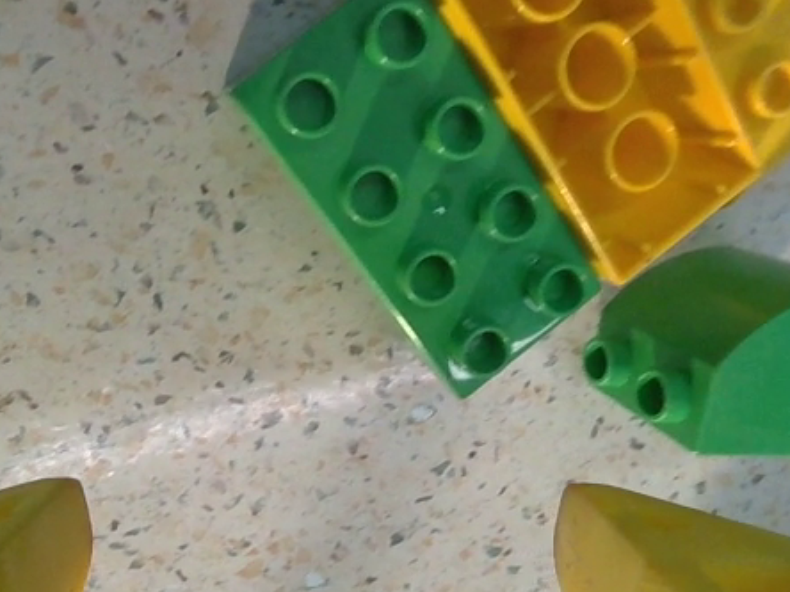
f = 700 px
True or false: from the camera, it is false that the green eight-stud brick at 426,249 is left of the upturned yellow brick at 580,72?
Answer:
False.
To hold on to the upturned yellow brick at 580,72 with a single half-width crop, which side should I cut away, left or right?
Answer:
Left.
